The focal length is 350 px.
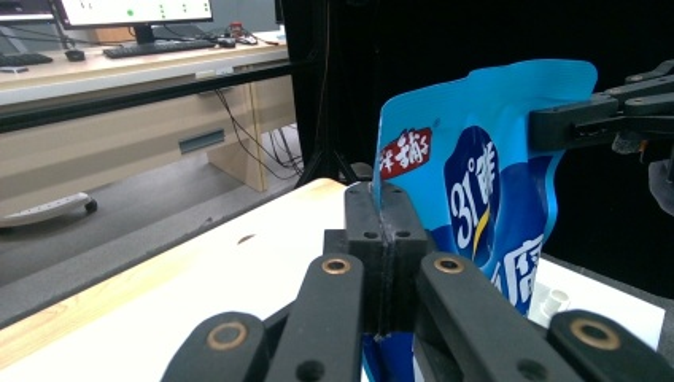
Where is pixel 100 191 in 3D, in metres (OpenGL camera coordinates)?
(-1.288, -0.003, -1.863)

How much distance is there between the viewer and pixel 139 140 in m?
1.339

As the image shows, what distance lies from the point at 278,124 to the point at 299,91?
344mm

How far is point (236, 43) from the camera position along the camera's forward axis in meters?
1.609

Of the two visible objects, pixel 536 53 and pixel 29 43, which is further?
pixel 29 43

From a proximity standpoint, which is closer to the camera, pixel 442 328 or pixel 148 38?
pixel 442 328

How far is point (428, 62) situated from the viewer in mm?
1302

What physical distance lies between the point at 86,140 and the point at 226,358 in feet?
4.834

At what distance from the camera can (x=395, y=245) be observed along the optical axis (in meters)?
0.080

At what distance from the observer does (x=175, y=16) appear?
1561mm

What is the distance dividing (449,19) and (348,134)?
0.657 m

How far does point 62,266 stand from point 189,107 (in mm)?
816

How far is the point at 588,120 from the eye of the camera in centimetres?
19.3

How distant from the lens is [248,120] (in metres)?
1.640

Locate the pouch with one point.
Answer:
(484, 198)

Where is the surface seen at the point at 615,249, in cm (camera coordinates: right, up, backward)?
(91.0, -18.9, -111.8)

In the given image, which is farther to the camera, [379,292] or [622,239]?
[622,239]

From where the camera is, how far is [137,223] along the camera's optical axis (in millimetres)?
1621
